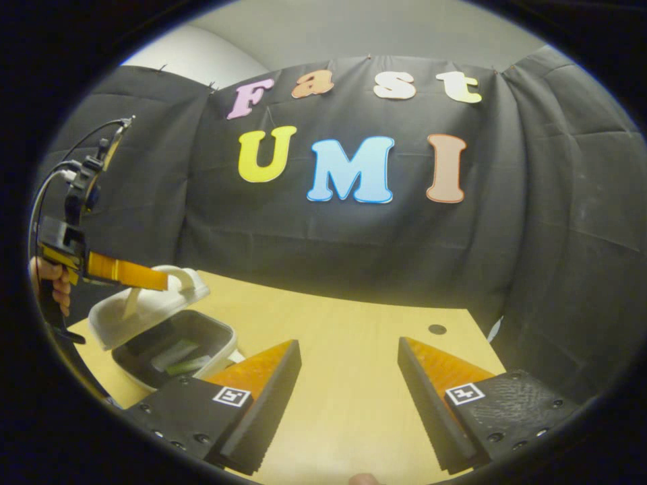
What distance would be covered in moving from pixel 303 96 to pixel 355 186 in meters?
0.59

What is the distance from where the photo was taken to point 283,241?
89.0cm

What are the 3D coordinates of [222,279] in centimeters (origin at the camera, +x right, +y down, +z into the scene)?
(-41.5, 16.7, 78.9)

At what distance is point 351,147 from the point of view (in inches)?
29.16

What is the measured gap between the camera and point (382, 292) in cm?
78.3

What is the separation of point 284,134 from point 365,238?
24.85 inches

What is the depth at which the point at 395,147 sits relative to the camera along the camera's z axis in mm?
684

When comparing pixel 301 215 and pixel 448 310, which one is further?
pixel 301 215

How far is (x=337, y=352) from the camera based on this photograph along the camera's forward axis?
438 mm

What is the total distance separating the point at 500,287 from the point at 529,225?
30.6 cm

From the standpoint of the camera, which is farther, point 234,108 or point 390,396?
point 234,108

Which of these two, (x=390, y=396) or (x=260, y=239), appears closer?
(x=390, y=396)

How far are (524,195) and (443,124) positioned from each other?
44.5 centimetres

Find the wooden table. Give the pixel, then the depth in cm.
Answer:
(356, 405), 27.7 cm

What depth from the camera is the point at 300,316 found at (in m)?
0.58

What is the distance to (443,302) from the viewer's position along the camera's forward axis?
709 millimetres

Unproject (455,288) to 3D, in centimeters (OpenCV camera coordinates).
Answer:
(50.3, 20.1, 68.5)

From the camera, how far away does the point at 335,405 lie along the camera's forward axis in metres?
0.28

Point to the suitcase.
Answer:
[174,337]
